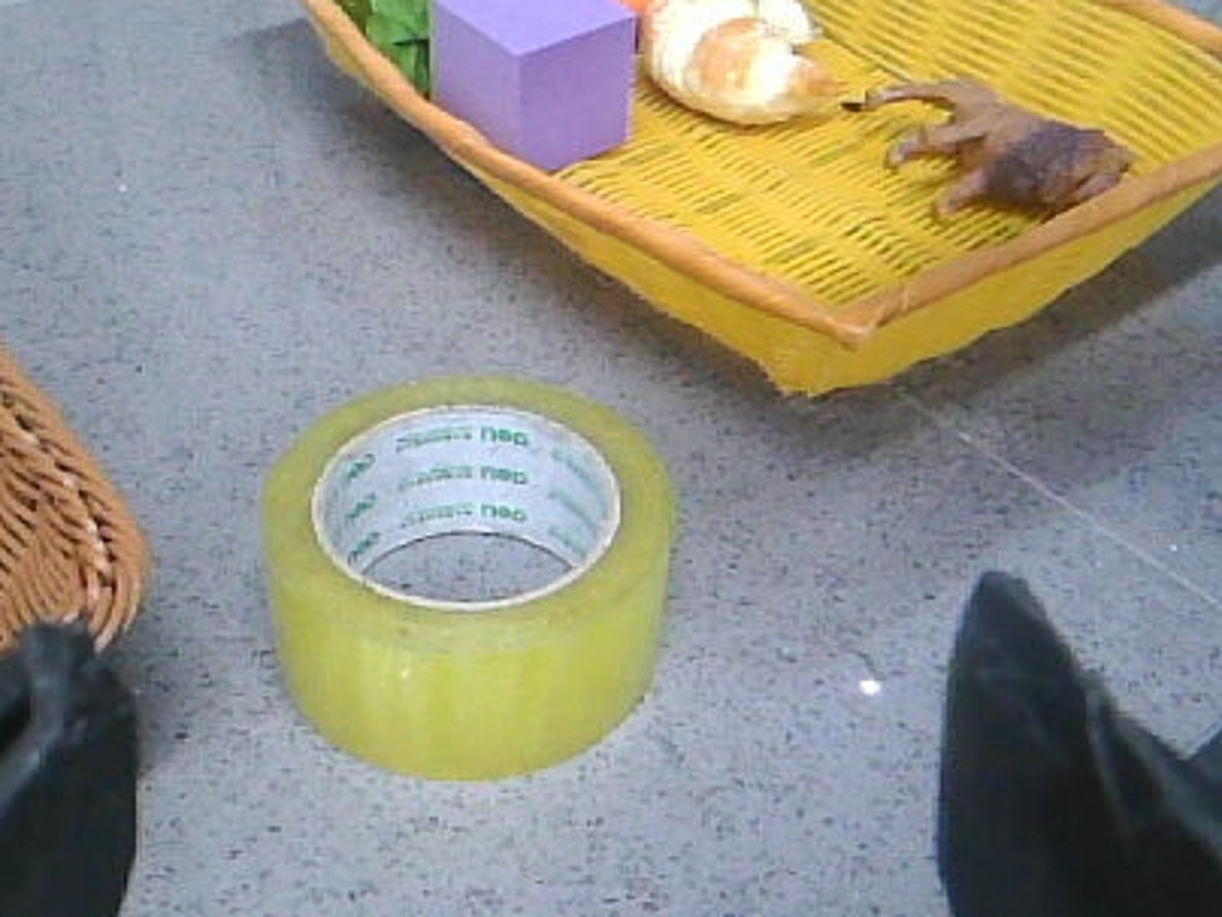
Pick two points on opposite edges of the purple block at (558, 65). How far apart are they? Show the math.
True size ≈ 8.1 cm
Edge pixels: (434, 65), (633, 65)
Apparent size = 633 − 434 = 199 px
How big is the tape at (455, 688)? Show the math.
True size ≈ 10.1 cm
Edge pixels: (267, 579), (666, 579)
Apparent size = 666 − 267 = 399 px
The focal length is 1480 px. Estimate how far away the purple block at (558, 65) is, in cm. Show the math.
Depth = focal length × true size / apparent size = 1480 × 8.1 / 199 = 60.2 cm
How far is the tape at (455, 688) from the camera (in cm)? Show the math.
Depth = focal length × true size / apparent size = 1480 × 10.1 / 399 = 37.5 cm
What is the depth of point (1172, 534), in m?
0.465
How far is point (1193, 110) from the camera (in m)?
0.600
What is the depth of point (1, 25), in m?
0.725
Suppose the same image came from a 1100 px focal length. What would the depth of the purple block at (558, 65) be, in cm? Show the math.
Depth = focal length × true size / apparent size = 1100 × 8.1 / 199 = 44.8 cm
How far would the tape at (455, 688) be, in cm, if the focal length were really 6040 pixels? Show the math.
Depth = focal length × true size / apparent size = 6040 × 10.1 / 399 = 152.9 cm
